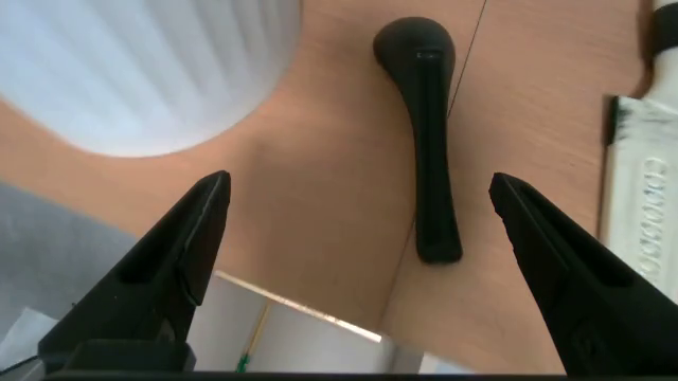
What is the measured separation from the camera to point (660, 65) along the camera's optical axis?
20.2 centimetres

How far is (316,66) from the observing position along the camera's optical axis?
201 mm

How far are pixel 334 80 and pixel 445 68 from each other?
6.2 cm

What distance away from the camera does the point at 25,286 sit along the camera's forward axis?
89.6 cm

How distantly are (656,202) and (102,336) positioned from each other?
0.240 meters

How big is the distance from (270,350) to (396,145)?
455 mm

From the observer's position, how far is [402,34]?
0.633 ft

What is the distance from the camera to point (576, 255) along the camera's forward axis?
0.283 feet

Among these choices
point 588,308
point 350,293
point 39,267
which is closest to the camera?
point 588,308

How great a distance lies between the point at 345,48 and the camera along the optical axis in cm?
20.6

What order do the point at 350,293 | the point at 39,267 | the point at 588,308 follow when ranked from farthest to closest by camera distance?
1. the point at 39,267
2. the point at 350,293
3. the point at 588,308

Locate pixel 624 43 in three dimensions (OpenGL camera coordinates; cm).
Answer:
(18.8, 9.7, -22.5)

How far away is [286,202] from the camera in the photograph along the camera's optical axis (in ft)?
0.586

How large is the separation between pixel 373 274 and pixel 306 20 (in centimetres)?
15.4

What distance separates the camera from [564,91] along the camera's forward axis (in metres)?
0.211

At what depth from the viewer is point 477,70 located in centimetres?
21.4

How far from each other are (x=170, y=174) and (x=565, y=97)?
0.233m

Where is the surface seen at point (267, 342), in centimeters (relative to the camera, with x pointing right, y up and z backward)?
(-10.9, -23.3, -53.1)

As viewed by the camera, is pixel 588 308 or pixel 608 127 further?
pixel 608 127

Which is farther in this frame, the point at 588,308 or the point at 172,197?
the point at 172,197

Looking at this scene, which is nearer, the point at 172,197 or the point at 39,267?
the point at 172,197

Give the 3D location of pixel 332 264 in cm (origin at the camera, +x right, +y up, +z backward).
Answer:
(-0.3, -3.6, -17.1)

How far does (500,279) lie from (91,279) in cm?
105.4
